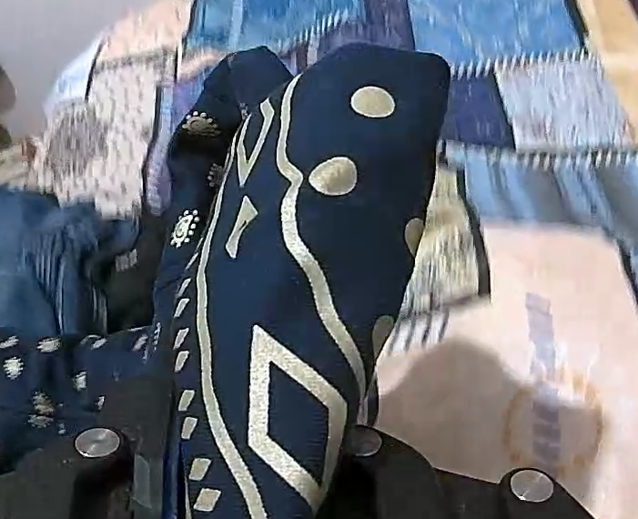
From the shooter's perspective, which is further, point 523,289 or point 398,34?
point 398,34

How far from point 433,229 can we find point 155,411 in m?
0.293

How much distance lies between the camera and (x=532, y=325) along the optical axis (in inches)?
11.27

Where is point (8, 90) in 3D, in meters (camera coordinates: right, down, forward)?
(-1.030, -0.558, 1.615)

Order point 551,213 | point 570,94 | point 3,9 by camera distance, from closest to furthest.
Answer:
1. point 551,213
2. point 570,94
3. point 3,9

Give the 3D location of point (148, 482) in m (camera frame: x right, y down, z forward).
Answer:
(-0.024, 0.033, 0.076)

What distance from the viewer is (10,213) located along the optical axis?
19.86 inches

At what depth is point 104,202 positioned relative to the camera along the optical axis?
1.974 ft

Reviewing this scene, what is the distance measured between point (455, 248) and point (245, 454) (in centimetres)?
28.3

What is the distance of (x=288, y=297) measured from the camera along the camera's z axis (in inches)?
3.04

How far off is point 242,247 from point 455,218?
31.1cm

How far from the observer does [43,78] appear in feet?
5.207

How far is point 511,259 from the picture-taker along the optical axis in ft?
1.055

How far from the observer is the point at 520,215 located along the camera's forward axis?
0.427 metres

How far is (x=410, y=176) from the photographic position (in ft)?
0.261

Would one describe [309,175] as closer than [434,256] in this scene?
Yes

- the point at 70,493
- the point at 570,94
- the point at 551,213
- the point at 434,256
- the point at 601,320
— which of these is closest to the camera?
the point at 70,493

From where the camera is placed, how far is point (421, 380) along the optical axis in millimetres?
289

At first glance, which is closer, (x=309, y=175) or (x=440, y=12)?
(x=309, y=175)

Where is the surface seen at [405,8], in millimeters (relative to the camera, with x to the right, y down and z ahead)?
(109, -285, 602)

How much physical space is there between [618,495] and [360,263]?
9.26 inches

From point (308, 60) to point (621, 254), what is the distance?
16.31 inches

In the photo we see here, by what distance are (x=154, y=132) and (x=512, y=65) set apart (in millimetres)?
424
